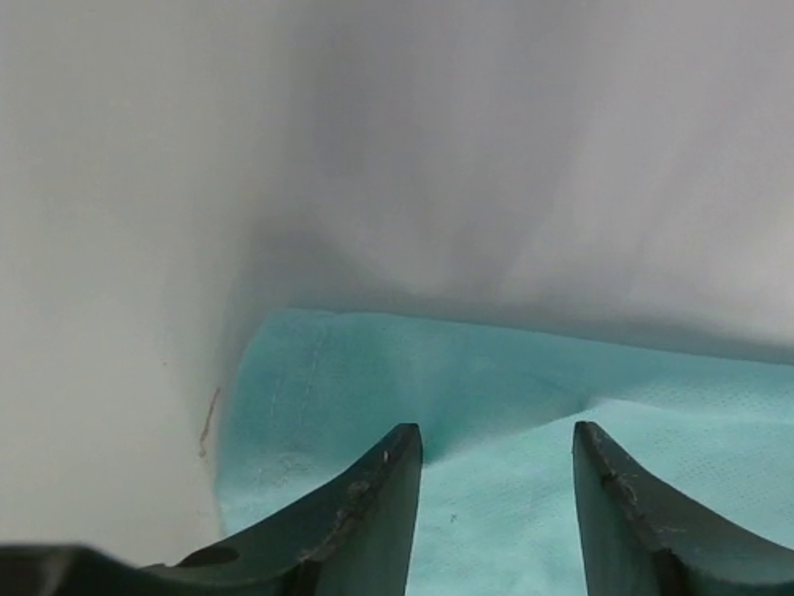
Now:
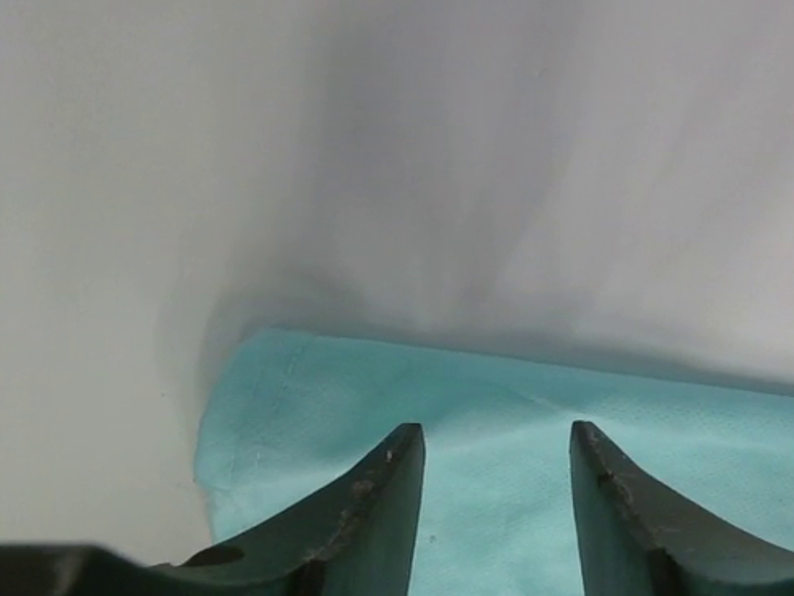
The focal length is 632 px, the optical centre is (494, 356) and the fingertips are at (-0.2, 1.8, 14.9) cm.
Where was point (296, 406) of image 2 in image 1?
[314, 385]
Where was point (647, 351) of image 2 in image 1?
[691, 326]
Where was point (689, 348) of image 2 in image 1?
[737, 321]
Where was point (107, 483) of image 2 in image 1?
[112, 476]
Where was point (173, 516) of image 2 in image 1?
[184, 508]
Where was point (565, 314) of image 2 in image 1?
[601, 284]
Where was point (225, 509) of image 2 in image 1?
[238, 499]
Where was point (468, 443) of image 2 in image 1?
[494, 420]
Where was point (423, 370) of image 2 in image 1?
[449, 345]
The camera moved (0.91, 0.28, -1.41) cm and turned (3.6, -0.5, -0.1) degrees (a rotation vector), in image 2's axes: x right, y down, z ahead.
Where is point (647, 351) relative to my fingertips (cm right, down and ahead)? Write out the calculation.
Match in image 1: (691, 326)
Lens distortion: small
With the camera's turn undone = (691, 326) rotated by (-3.6, 0.5, 0.1) degrees = (697, 366)
Disparity in x = 697 − 647 = 50 px
Pixels from centre = 697 − 494 = 203 px
Depth = (focal length × move right − pixels from centre × move ahead) / disparity = (632 × 0.91 − 203 × (-1.41)) / 50 = (575.12 − (-286.23)) / 50 = 861.35 / 50 = 17.2 cm
Right of the camera = (x − centre x) × depth / focal length = (647 − 494) × 17.2 / 632 = 4.2 cm
Down from the camera = (y − centre y) × depth / focal length = (351 − 356) × 17.2 / 632 = -0.1 cm
From the fingertips = (right, down, depth) − fingertips = (4.2, -0.1, 17.2) − (-0.2, 1.8, 14.9) = (4.4, -1.9, 2.3) cm
Between the fingers? no
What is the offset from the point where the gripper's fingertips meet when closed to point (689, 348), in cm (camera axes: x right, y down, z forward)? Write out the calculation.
Match in image 1: (737, 321)
Lens distortion: small
With the camera's turn undone = (737, 321) rotated by (-3.6, 0.5, 0.1) degrees = (743, 361)
Disparity in x = 743 − 689 = 54 px
Pixels from centre = 743 − 494 = 249 px
Depth = (focal length × move right − pixels from centre × move ahead) / disparity = (632 × 0.91 − 249 × (-1.41)) / 54 = (575.12 − (-351.09)) / 54 = 926.21 / 54 = 17.2 cm
Right of the camera = (x − centre x) × depth / focal length = (689 − 494) × 17.2 / 632 = 5.3 cm
Down from the camera = (y − centre y) × depth / focal length = (348 − 356) × 17.2 / 632 = -0.2 cm
From the fingertips = (right, down, depth) − fingertips = (5.3, -0.2, 17.2) − (-0.2, 1.8, 14.9) = (5.5, -2.0, 2.3) cm
Between the fingers? no
